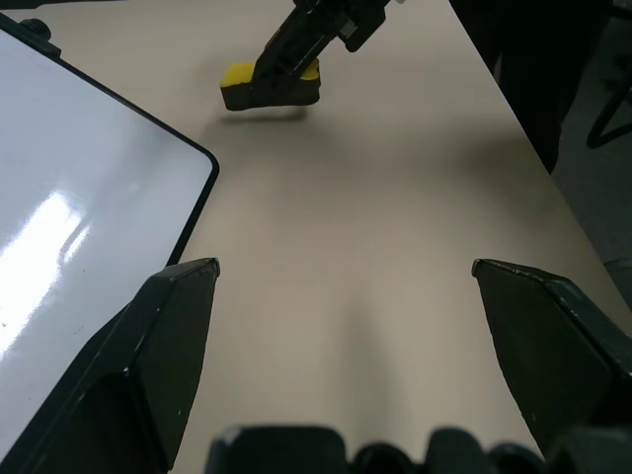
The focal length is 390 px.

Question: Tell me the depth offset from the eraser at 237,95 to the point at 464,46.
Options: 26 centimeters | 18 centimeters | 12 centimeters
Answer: 12 centimeters

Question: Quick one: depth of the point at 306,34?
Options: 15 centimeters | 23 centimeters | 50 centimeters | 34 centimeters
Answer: 23 centimeters

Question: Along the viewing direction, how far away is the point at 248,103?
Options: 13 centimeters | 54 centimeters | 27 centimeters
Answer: 27 centimeters

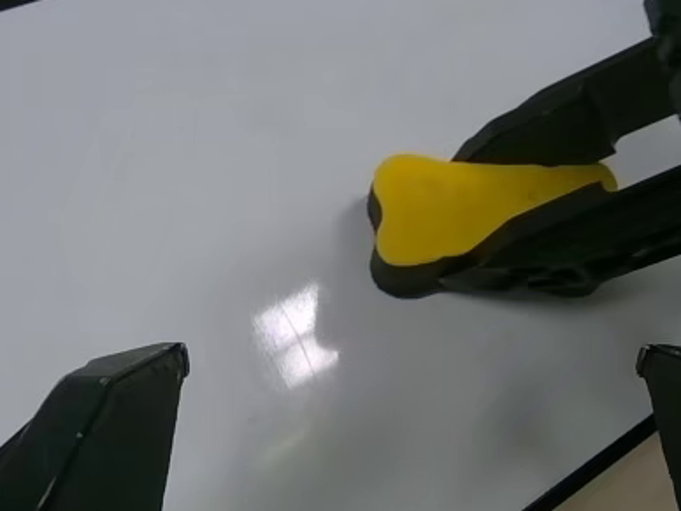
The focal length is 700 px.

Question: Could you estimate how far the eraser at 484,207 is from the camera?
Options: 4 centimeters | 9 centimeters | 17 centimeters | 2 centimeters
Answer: 17 centimeters

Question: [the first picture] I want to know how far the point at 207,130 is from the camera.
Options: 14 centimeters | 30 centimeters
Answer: 30 centimeters

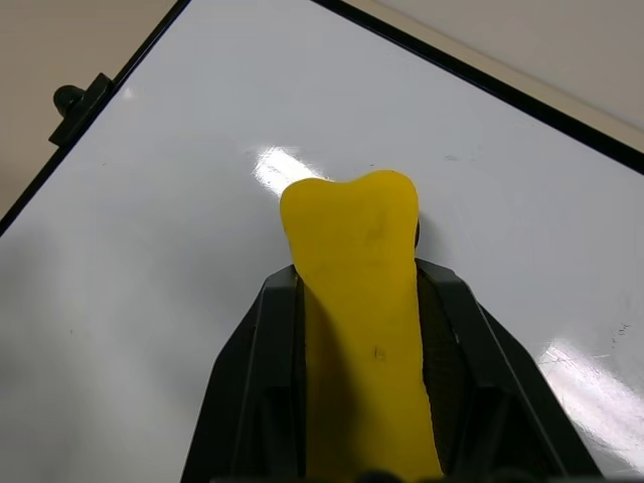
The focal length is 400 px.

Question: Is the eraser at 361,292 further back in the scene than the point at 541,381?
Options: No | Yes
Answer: Yes

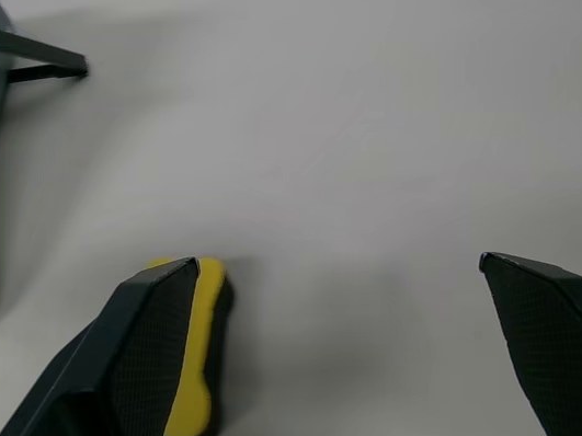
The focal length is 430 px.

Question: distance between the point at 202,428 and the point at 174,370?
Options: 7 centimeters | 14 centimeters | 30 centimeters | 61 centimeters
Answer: 7 centimeters

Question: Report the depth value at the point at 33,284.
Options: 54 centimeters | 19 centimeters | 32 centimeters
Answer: 19 centimeters

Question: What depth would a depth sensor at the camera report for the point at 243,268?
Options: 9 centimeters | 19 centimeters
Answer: 19 centimeters

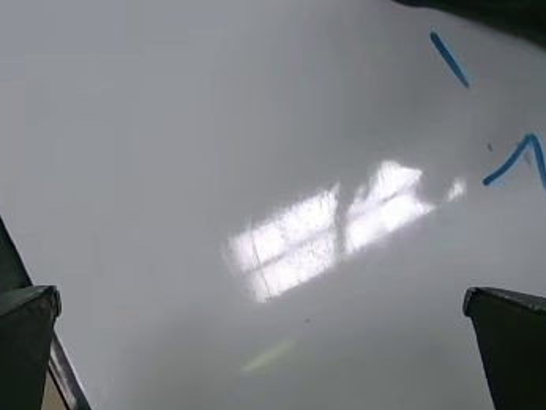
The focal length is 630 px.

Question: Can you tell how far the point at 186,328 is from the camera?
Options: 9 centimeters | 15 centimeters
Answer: 15 centimeters

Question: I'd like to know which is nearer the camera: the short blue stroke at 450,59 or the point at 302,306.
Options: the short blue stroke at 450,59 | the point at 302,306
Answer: the point at 302,306

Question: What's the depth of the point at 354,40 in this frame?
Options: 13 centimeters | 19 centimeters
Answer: 19 centimeters

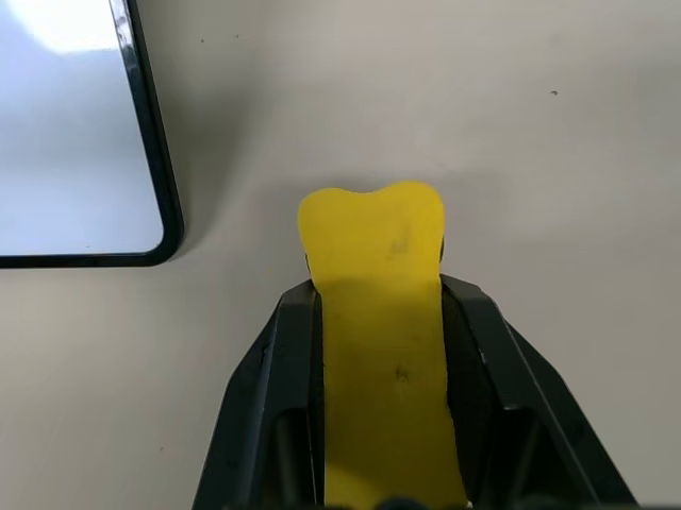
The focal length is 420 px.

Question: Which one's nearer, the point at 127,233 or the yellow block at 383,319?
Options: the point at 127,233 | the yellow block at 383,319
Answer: the yellow block at 383,319

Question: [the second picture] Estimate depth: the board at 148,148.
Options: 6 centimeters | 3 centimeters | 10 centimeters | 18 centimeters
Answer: 18 centimeters

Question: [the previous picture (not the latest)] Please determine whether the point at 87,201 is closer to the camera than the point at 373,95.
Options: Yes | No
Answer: Yes

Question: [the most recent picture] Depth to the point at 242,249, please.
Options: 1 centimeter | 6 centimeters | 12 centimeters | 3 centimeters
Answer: 12 centimeters

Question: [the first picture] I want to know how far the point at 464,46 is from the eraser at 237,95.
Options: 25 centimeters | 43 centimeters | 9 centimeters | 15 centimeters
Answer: 25 centimeters

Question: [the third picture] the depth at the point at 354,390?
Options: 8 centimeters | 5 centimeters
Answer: 8 centimeters

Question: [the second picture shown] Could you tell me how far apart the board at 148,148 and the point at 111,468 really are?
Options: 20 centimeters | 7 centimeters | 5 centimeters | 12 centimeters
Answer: 12 centimeters

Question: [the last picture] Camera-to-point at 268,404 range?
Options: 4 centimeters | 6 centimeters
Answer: 6 centimeters

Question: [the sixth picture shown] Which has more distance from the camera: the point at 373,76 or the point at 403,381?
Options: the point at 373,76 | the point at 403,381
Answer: the point at 373,76

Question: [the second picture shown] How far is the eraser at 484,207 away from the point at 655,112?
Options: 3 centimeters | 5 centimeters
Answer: 5 centimeters

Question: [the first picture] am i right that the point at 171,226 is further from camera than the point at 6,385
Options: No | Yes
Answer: Yes

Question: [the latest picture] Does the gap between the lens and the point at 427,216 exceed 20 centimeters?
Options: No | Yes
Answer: No

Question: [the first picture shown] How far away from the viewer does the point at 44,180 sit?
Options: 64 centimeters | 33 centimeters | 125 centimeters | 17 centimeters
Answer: 17 centimeters

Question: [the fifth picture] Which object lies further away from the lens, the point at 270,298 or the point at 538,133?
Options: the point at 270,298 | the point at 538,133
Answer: the point at 538,133

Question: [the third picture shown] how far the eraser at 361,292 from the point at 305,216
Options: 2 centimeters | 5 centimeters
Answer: 2 centimeters

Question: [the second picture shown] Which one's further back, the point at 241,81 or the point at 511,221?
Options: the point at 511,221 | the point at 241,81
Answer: the point at 241,81

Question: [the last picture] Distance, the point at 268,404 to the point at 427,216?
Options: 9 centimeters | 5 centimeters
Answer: 5 centimeters

